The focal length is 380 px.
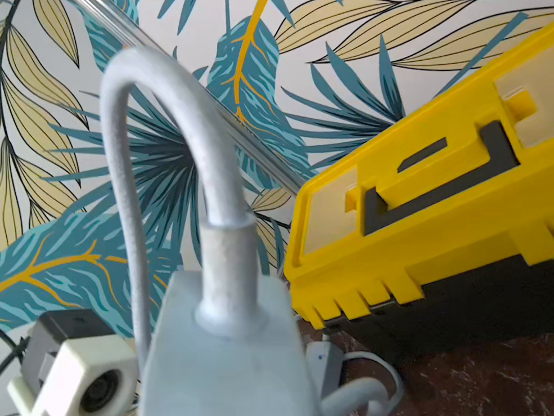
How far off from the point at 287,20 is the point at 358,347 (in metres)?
0.448

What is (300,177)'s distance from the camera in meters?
0.894

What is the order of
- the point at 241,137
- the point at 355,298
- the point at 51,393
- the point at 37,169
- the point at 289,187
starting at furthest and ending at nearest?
1. the point at 289,187
2. the point at 241,137
3. the point at 37,169
4. the point at 355,298
5. the point at 51,393

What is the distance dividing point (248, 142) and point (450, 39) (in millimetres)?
446

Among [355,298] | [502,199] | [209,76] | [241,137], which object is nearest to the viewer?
[502,199]

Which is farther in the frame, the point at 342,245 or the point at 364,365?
the point at 364,365

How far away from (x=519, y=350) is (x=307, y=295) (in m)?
0.201

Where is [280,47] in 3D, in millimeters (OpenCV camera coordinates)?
(3, -248, 615)

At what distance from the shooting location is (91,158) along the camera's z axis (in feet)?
2.158

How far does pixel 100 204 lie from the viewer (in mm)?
660

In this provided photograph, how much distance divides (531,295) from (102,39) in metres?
0.747

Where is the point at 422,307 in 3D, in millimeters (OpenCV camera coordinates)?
(126, 81, 367)

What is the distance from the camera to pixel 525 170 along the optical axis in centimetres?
28.2

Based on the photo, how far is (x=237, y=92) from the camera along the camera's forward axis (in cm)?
74.9

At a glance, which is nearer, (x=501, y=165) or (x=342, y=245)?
(x=501, y=165)

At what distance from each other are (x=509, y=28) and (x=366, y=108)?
221 millimetres

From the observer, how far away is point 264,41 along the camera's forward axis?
0.621 meters

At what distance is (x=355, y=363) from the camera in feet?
1.731

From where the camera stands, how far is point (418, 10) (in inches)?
19.17

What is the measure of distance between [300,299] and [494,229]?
19.0 centimetres

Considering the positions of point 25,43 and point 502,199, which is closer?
point 502,199

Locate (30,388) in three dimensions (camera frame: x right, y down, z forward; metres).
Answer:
(-0.109, 0.074, 0.158)

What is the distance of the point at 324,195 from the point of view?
460mm
